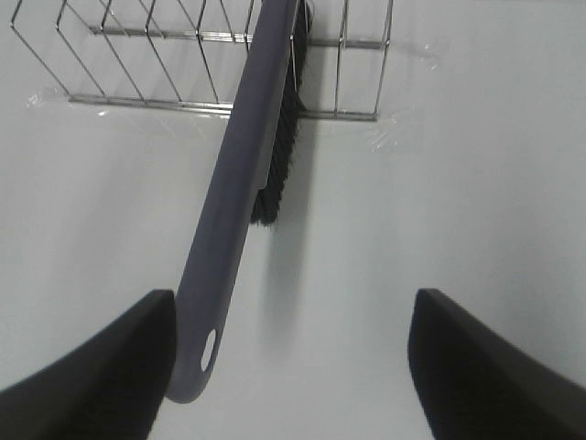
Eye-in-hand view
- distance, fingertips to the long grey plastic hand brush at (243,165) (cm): 18.1
